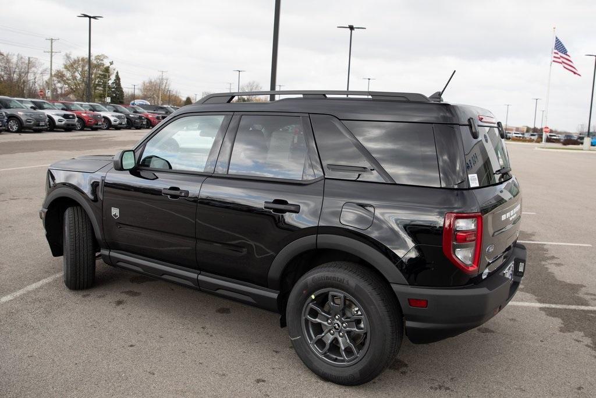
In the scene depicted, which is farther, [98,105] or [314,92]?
[98,105]

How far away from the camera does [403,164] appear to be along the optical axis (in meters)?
3.01

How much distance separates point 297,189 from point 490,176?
1.23 meters

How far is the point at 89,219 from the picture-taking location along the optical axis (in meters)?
4.45

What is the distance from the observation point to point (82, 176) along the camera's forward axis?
14.4ft

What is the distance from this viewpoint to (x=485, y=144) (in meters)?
3.22

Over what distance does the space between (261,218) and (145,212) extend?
1133 mm

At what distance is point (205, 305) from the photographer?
4.39 meters

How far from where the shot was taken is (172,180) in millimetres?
3859

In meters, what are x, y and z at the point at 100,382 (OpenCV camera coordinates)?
(-1.19, 1.11, 3.07)

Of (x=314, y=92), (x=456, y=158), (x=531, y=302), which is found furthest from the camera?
(x=531, y=302)

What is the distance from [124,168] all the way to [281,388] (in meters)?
2.09

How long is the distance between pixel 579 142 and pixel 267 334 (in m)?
61.5

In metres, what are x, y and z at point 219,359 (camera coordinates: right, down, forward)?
(-0.53, 1.08, 3.42)

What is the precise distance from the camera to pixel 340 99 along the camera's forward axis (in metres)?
3.36

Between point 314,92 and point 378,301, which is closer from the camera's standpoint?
point 378,301

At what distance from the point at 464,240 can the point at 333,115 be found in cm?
114

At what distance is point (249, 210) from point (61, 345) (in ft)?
5.31

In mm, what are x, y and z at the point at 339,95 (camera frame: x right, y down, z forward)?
(281, -710, 3482)

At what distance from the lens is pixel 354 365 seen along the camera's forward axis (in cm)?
309

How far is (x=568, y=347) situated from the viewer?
3.77 meters

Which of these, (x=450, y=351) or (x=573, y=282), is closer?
(x=450, y=351)

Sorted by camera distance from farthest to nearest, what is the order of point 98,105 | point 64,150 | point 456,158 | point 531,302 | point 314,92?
point 98,105 → point 64,150 → point 531,302 → point 314,92 → point 456,158
